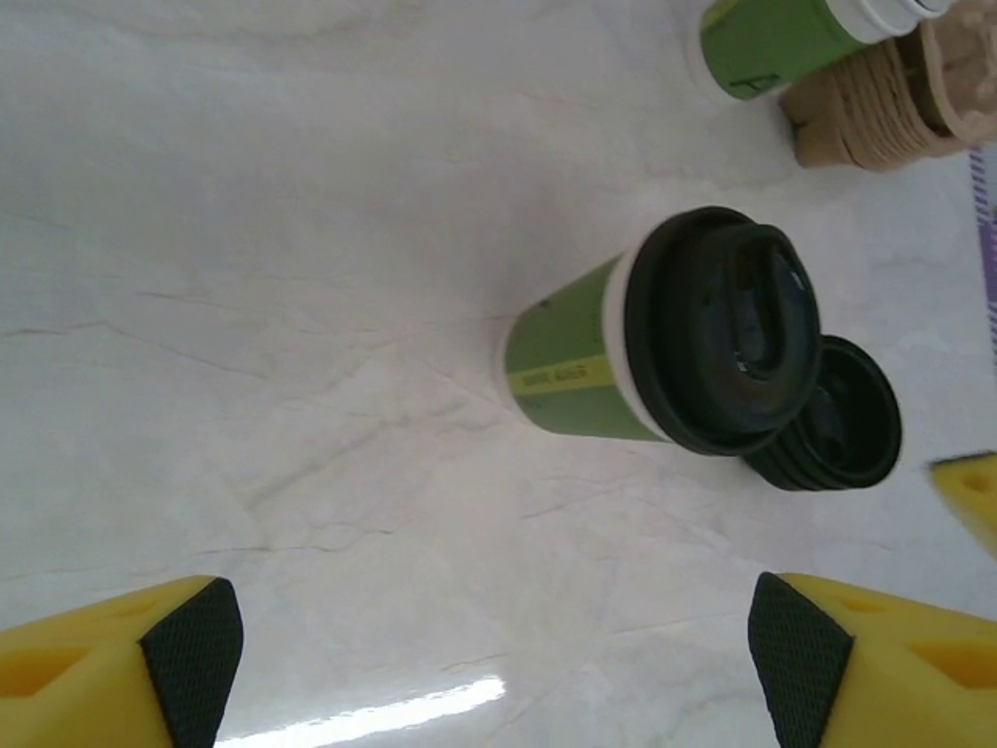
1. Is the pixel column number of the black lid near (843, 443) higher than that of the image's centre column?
yes
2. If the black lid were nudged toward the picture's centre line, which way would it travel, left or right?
left
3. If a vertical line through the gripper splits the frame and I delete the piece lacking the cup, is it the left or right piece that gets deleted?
left
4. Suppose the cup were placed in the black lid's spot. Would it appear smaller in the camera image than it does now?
yes
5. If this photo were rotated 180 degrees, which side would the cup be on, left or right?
left
